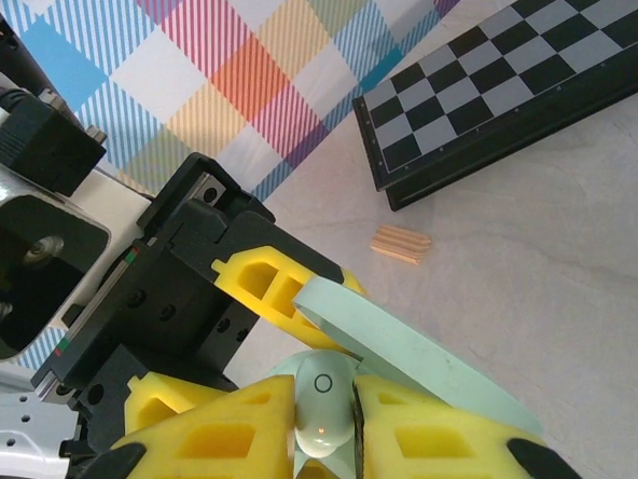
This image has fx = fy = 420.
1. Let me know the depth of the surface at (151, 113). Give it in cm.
around 56 cm
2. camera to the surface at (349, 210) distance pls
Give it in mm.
around 528 mm
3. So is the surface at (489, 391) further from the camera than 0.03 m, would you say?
yep
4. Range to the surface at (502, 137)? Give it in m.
around 0.42 m
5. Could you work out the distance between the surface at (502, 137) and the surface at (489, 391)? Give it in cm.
around 40 cm
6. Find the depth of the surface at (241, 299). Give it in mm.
around 126 mm
